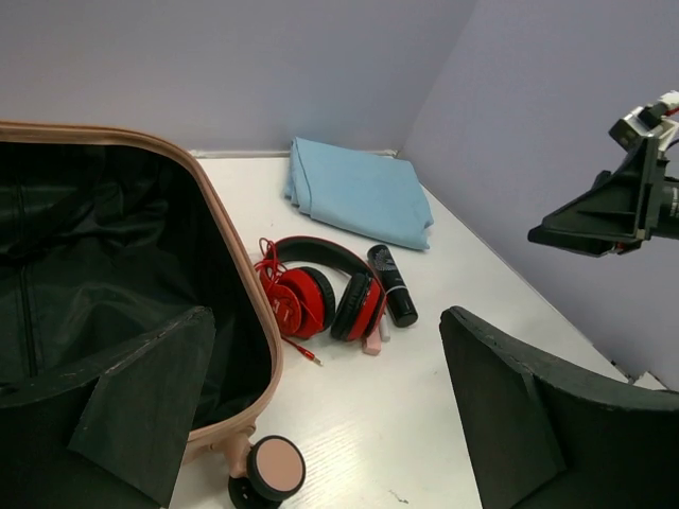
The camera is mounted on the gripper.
Let me know whether the point at (641, 452) is farther from the camera than 4 cm. yes
The point at (158, 168) or the point at (275, 477), which one's closer? Use a full sentence. Of the point at (275, 477) and the point at (158, 168), the lower depth value goes to the point at (275, 477).
Is the point at (33, 126) less than 30 cm out from the lens? no
quick check: the point at (39, 59) or the point at (487, 449) closer to cam? Use a full sentence. Of the point at (39, 59) and the point at (487, 449), the camera is closer to the point at (487, 449).
Checking: how far is the point at (361, 369) from my camera right now? Use a full sentence. In camera coordinates, the point at (361, 369) has a depth of 52.8 cm.
